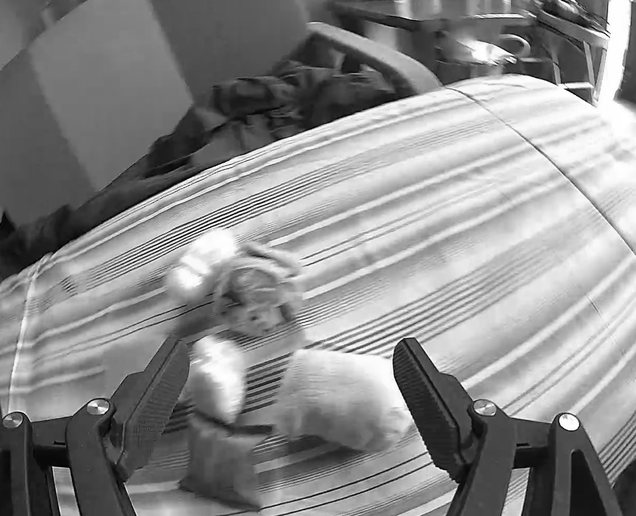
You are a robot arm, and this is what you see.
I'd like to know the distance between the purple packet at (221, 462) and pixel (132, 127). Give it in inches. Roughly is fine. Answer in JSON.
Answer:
{"value_in": 34}
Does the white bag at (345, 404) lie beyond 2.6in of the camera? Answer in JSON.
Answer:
{"value": true}
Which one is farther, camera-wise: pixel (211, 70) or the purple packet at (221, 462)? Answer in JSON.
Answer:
{"value": "pixel (211, 70)"}
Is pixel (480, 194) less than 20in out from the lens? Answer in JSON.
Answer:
{"value": true}
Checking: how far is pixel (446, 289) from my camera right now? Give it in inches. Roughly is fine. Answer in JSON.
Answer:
{"value_in": 9}
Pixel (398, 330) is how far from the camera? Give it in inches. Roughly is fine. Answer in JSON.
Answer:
{"value_in": 9}
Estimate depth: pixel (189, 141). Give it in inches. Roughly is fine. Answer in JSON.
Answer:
{"value_in": 19}
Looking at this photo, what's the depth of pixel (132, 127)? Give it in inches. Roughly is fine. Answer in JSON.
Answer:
{"value_in": 28}
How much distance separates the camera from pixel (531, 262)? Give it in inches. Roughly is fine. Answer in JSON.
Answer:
{"value_in": 9}
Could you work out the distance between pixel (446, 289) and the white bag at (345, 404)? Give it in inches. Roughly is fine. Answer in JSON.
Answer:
{"value_in": 5}
